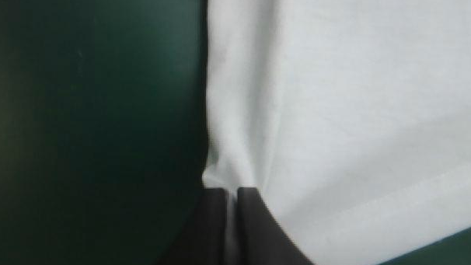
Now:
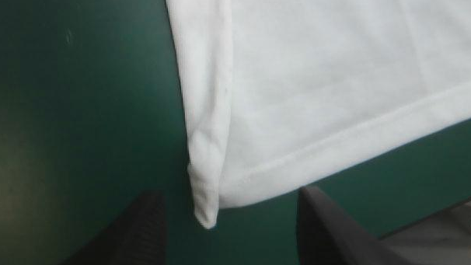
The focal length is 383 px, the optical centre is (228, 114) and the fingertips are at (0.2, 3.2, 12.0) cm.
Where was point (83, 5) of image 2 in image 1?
[101, 19]
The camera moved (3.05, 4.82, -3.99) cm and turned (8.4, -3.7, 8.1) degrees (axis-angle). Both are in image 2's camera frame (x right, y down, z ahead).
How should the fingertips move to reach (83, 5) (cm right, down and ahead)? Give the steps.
In image 1: (101, 19)
Lens distortion: small
Without the rotation = (101, 19) rotated by (-8.4, 3.7, -8.1) degrees = (123, 94)
Shift in y = 94 − 5 = 89 px
Pixels from centre = 94 − 114 = -20 px
Depth = (focal length × move down − pixels from centre × move ahead) / shift = (383 × 4.82 − (-20) × (-3.99)) / 89 = (1846.06 − 79.8) / 89 = 1766.26 / 89 = 19.8 cm
Right of the camera = (x − centre x) × depth / focal length = (83 − 228) × 19.8 / 383 = -7.5 cm
Down from the camera = (y − centre y) × depth / focal length = (5 − 114) × 19.8 / 383 = -5.6 cm
Offset = (right, down, depth) − fingertips = (-7.5, -5.6, 19.8) − (0.2, 3.2, 12.0) = (-7.7, -8.8, 7.8) cm
If I closed now, would that point be between the fingertips? no
